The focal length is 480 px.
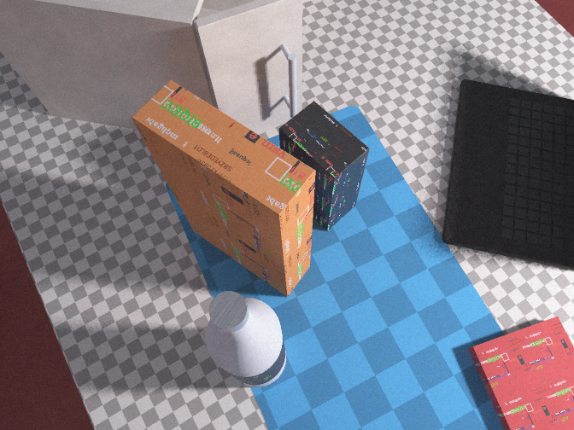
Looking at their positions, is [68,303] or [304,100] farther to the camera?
[304,100]

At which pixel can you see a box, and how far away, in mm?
[328,159], 584 mm

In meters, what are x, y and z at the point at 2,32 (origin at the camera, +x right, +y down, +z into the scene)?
(-0.368, -0.237, 0.649)

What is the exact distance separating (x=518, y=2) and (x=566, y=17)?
1344 millimetres

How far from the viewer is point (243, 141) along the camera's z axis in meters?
0.453

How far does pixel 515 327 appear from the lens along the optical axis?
665 millimetres

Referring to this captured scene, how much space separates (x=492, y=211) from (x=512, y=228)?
0.126ft

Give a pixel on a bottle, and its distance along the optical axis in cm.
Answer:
(245, 339), 43.3 cm

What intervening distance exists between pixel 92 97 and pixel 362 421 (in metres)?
0.610

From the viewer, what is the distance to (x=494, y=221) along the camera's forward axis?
0.717 metres

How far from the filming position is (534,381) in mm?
617

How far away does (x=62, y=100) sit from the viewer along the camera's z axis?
0.774 meters

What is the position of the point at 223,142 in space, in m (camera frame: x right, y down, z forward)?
(-0.059, -0.067, 0.453)

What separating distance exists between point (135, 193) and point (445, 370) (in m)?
0.528

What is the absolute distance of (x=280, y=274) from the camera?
0.602 metres

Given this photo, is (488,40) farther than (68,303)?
Yes

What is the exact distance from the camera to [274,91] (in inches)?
28.37

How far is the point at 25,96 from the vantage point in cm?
84.4

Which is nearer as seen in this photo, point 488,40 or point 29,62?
point 29,62
